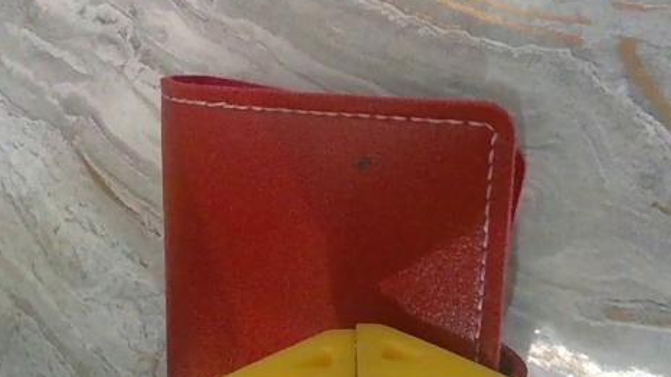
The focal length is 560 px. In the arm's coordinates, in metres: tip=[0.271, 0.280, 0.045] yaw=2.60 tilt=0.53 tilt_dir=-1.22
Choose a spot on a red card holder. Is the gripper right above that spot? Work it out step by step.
Red card holder: at (323, 213)
Spot straight below the gripper: (383, 324)
Error right in the image ≈ -0.012 m
Error up in the image ≈ 0.021 m
Image right, in the arm's axes = (cos(yaw), sin(yaw)) = (cos(2.60), sin(2.60)) = (-0.857, 0.516)
Image up, in the arm's axes = (-sin(yaw), cos(yaw)) = (-0.516, -0.857)
Move = error right * image right + error up * image up = -0.012 * (-0.857, 0.516) + 0.021 * (-0.516, -0.857) = (-0.001, -0.024) m
New position = tip + move = (0.271, 0.280) + (-0.001, -0.024) = (0.270, 0.256) m
Distance to move = sqrt((-0.001)^2 + (-0.024)^2) = 0.024 m
Lined up (within 0.02 m)? 0.024 >= 0.02, so no
